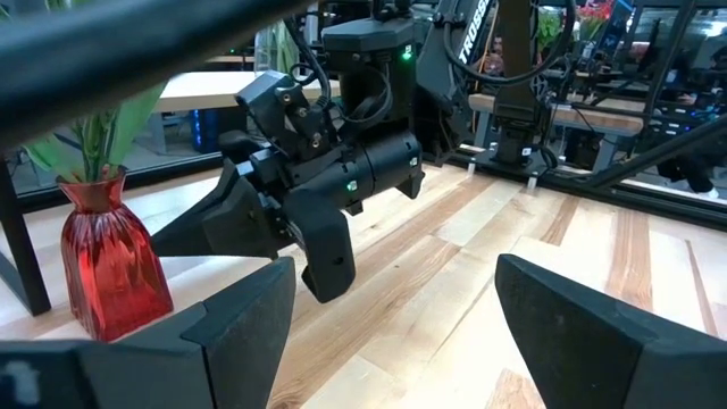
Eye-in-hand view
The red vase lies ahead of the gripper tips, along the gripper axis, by 11.4 cm.
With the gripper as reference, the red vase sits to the left.
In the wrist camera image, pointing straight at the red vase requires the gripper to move down.
